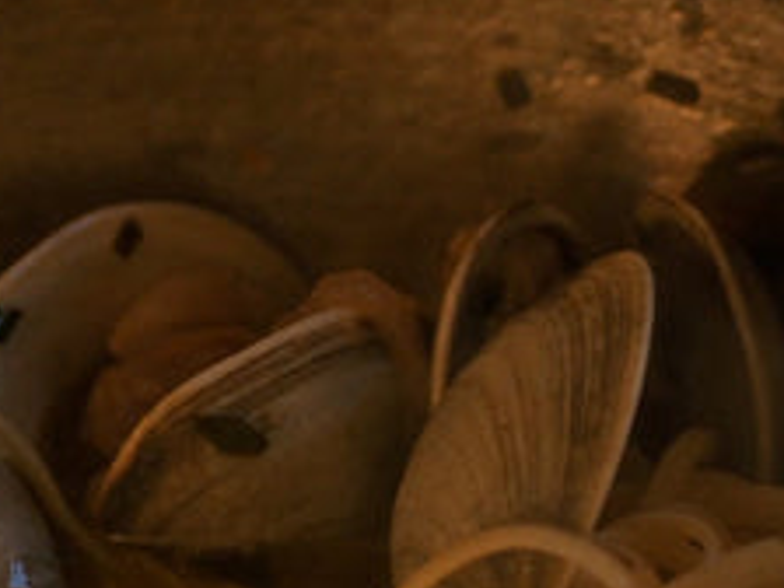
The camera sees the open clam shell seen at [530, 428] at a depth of 42.8cm.
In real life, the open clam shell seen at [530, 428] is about 4.7cm long.
